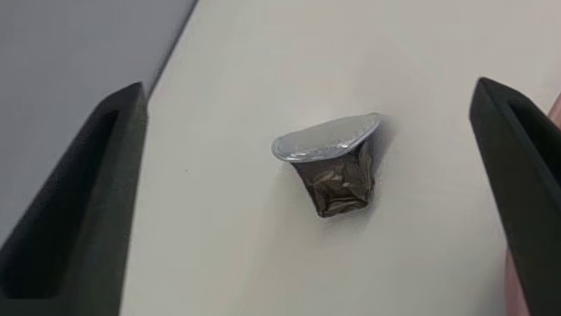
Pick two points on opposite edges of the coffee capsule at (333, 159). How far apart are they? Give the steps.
True span ≈ 3.1 cm
Opposite edges: (323, 122), (348, 211)
Span in the image = √((348 - 323)² + (211 - 122)²) = 92 px
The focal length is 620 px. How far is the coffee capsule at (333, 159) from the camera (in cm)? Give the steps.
Depth = focal length · true span / span in the image = 620 · 3.1 / 92 = 20.9 cm
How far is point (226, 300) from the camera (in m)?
0.23
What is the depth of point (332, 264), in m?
0.21
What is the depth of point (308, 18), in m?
0.23
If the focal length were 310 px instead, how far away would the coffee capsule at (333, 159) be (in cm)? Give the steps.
Depth = focal length · true span / span in the image = 310 · 3.1 / 92 = 10.4 cm
